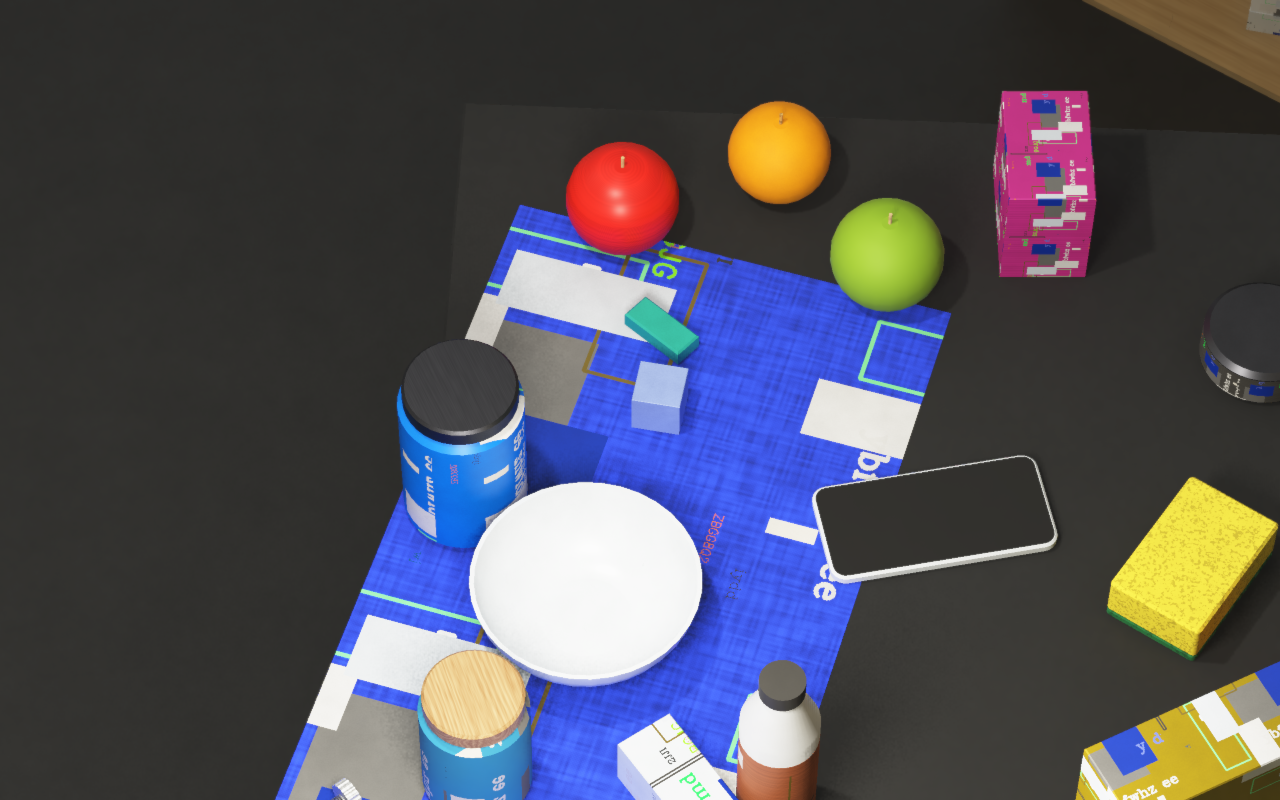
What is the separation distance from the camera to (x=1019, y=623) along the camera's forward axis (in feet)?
9.707

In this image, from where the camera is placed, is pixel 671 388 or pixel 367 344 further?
pixel 367 344

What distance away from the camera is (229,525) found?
385.1cm

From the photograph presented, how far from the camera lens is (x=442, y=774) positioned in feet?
9.267

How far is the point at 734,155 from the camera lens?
312.7 cm

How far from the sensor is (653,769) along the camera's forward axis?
284.2 centimetres

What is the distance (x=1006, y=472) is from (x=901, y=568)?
0.355ft

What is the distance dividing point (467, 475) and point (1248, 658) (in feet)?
1.767

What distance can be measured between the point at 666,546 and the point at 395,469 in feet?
3.147

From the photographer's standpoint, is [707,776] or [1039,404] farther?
[1039,404]

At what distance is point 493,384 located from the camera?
114.14 inches

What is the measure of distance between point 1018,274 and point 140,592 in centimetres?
101.9

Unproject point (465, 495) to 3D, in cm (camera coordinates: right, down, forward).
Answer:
(-11.7, 6.4, 293.1)

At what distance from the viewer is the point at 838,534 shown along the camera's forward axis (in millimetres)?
2989

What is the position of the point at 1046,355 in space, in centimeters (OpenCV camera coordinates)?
(28.6, -3.1, 308.5)

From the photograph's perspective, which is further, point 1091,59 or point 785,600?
point 1091,59

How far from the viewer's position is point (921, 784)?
2.887m
